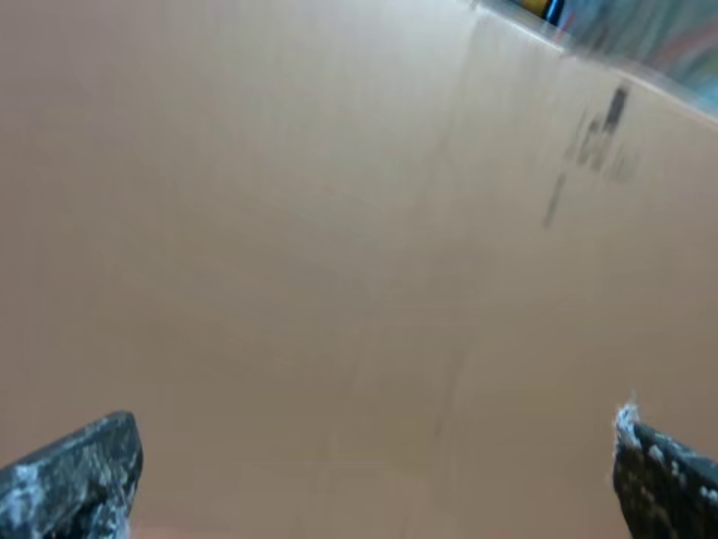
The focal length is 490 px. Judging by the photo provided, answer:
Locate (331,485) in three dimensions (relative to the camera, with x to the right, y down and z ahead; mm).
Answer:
(-36, 288, 648)

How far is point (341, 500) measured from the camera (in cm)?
65.3

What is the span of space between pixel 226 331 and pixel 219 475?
0.183 m

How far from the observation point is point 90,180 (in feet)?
1.859

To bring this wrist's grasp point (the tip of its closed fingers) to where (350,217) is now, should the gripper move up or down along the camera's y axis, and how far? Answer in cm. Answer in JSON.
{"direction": "up", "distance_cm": 10.0}

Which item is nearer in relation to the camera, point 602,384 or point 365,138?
point 365,138

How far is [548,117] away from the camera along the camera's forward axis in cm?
66.3

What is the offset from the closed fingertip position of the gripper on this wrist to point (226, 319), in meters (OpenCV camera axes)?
(-0.165, 0.027, 0.509)

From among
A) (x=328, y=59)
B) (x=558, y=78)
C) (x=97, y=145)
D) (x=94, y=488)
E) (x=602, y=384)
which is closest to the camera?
(x=94, y=488)

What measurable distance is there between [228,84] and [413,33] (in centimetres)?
24.3

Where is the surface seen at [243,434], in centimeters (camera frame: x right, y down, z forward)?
(-14.5, 20.8, 61.9)

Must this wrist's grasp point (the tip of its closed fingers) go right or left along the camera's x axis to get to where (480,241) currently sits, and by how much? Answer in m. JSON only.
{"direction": "right", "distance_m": 0.163}

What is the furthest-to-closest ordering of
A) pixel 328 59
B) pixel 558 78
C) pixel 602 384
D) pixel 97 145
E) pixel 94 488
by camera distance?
1. pixel 602 384
2. pixel 558 78
3. pixel 328 59
4. pixel 97 145
5. pixel 94 488

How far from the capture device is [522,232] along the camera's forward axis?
0.670m

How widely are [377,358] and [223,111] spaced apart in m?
0.363

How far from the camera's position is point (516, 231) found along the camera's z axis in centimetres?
66.8

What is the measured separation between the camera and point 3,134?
55.0 cm

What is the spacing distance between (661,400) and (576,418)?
15.3 centimetres

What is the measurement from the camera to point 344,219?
62.3 centimetres

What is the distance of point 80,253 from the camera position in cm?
56.9

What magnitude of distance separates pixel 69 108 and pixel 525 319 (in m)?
0.628

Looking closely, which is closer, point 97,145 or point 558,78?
point 97,145

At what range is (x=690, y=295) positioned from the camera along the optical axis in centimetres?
72.6

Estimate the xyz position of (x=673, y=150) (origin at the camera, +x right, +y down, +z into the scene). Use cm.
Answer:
(47.2, -17.8, 69.8)

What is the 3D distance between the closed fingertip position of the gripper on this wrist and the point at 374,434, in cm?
59.0

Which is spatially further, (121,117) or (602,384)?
(602,384)

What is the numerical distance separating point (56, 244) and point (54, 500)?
0.574 meters
